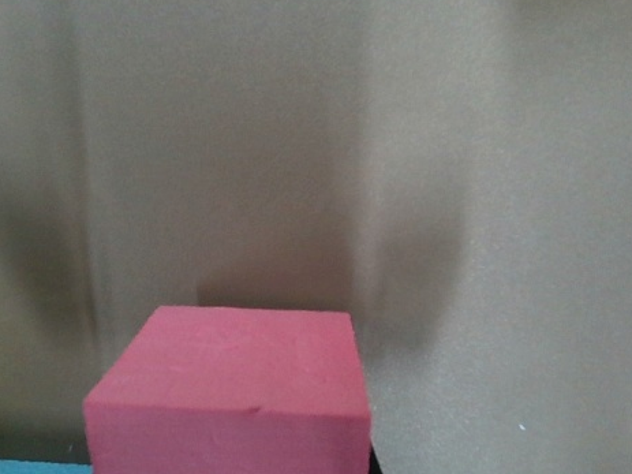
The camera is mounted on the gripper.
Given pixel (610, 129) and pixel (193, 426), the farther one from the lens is pixel (610, 129).
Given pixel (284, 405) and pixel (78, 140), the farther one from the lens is pixel (78, 140).
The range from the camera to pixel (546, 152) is 151 mm.
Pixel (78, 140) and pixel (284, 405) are 104 mm apart.
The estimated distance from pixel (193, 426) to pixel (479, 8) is 124 mm.
